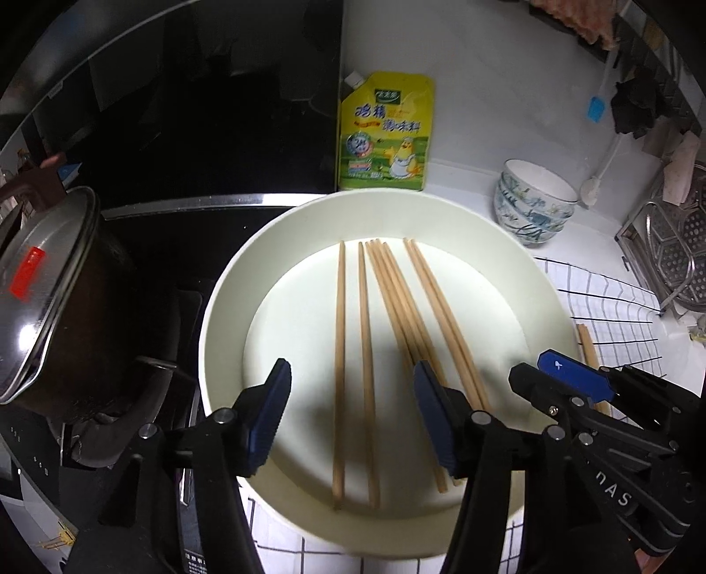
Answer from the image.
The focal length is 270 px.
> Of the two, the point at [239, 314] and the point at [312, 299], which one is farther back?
point at [312, 299]
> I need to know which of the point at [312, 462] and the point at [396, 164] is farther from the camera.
point at [396, 164]
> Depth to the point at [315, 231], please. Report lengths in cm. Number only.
24.4
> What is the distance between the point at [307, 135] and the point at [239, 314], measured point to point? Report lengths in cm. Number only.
21.3
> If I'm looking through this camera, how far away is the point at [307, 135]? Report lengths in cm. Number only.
26.8
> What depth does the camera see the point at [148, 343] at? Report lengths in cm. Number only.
16.9
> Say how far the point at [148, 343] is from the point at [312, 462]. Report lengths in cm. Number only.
15.7
